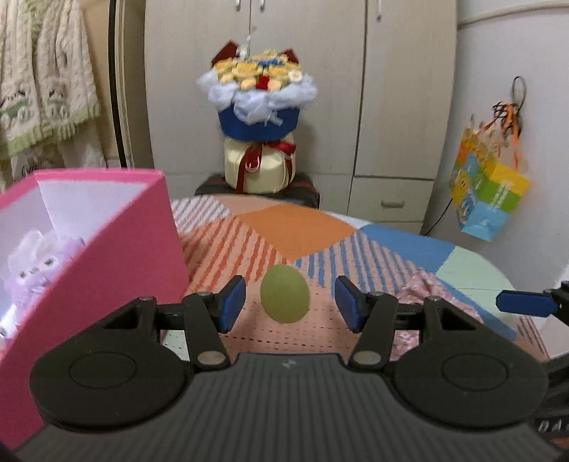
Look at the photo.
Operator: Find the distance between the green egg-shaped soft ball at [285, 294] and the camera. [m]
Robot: 0.193 m
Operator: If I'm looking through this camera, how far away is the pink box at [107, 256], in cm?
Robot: 11.7 cm
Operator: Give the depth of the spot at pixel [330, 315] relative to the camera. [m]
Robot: 0.213 m
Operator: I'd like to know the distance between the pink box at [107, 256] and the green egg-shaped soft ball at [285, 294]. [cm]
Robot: 12.7 cm
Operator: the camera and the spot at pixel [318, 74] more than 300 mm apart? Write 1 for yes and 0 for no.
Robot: 1
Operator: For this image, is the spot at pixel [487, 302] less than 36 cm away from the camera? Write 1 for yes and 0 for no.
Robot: 1
